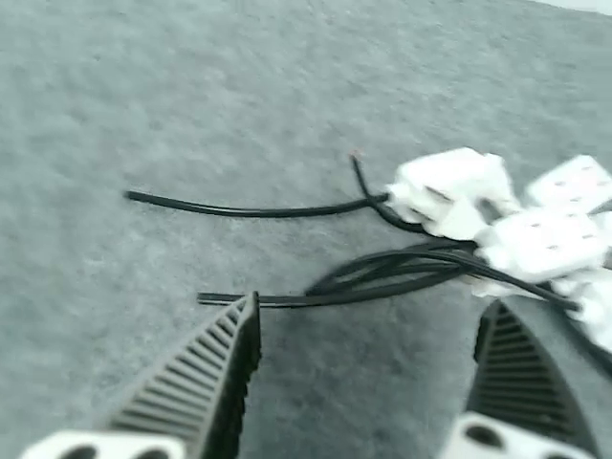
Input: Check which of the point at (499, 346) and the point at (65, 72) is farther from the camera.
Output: The point at (65, 72).
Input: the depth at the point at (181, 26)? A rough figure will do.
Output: ~231 mm.
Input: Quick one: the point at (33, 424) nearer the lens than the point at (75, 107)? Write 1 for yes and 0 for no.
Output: 1
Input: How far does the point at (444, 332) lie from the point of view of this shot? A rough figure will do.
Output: ~174 mm.
